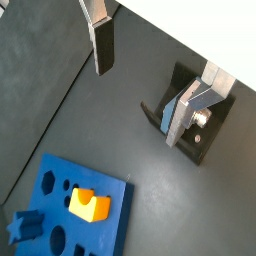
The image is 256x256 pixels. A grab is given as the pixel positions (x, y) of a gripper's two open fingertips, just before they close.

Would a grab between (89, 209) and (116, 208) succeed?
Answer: No

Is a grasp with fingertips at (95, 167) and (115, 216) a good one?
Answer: No

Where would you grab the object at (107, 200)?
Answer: [[88, 223], [95, 192]]

